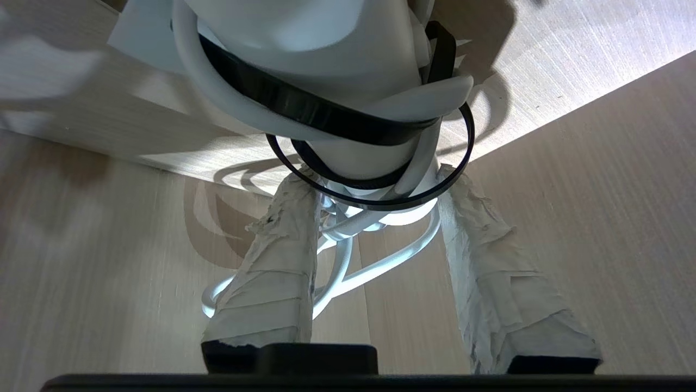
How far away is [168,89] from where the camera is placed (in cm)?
10.5

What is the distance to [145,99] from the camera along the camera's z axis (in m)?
0.11

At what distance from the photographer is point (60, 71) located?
96mm

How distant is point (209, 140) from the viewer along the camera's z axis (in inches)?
5.26

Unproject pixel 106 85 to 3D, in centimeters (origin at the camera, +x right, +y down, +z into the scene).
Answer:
(-7.0, -3.1, 10.2)

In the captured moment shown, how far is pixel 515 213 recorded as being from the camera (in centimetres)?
16.6

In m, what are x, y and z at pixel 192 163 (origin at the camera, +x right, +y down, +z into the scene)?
(-0.065, -0.012, 0.146)

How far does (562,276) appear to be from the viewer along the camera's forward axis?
145 mm

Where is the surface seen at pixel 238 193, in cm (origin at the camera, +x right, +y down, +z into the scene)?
(-5.3, 0.0, 17.1)

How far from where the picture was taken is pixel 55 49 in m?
0.09

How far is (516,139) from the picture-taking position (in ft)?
0.56

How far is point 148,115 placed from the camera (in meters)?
0.12
